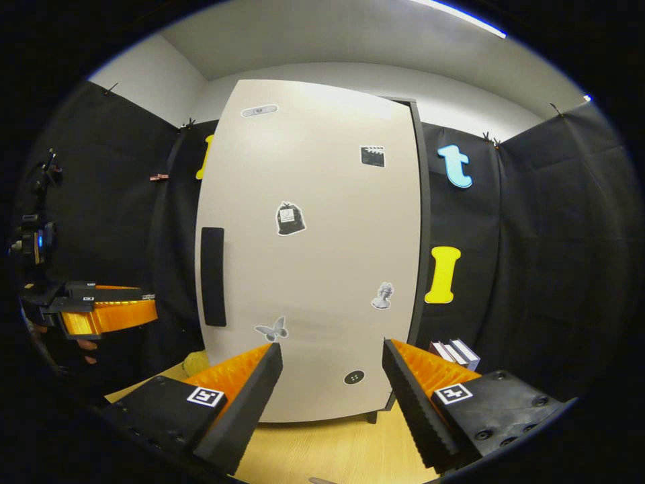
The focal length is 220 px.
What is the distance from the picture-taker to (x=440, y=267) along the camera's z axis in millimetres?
840

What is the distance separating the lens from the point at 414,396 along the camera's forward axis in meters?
0.068

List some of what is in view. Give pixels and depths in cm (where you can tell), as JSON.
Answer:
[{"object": "wooden counter", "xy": [333, 450]}, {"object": "slim handle", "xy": [213, 276]}, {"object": "small stickered cabinet", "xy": [313, 255], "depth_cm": 31.8}]

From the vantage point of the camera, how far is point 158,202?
87.4cm

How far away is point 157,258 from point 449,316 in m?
1.481

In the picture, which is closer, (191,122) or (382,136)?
(382,136)

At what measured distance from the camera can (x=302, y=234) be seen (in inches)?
12.46

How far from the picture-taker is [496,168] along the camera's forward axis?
2.614 feet

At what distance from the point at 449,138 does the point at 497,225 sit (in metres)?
0.557

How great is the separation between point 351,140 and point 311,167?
0.295ft

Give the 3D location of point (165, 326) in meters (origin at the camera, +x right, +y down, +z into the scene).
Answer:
(-0.861, 0.512, 0.858)

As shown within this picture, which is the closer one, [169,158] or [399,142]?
[399,142]

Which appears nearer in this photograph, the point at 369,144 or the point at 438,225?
the point at 369,144

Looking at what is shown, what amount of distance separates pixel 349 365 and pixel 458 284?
29.92 inches

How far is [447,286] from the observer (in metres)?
0.833

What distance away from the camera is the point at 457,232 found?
2.726 feet

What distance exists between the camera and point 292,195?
12.39 inches

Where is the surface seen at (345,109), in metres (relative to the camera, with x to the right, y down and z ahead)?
(0.039, -0.274, 0.323)
